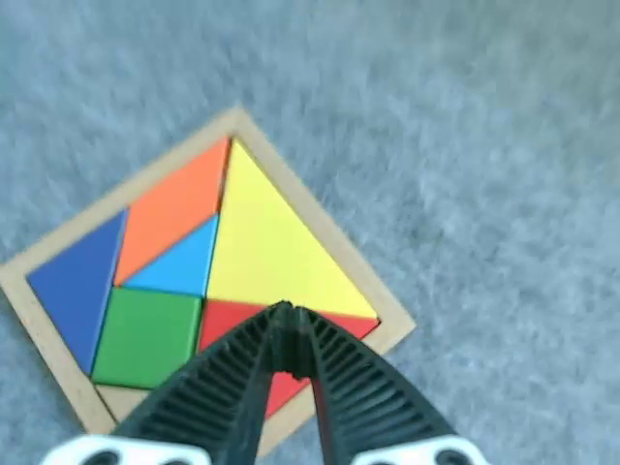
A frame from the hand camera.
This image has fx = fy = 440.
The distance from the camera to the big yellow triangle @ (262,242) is 17.6 centimetres.
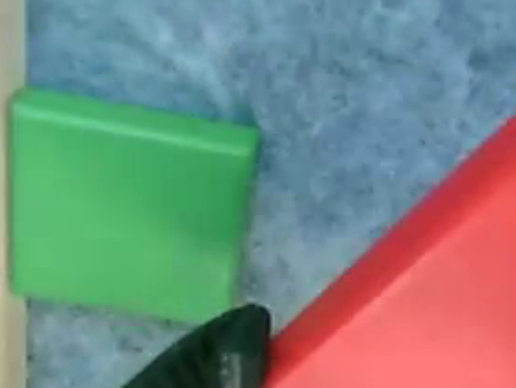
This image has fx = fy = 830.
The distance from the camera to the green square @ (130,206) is 12.6 centimetres.
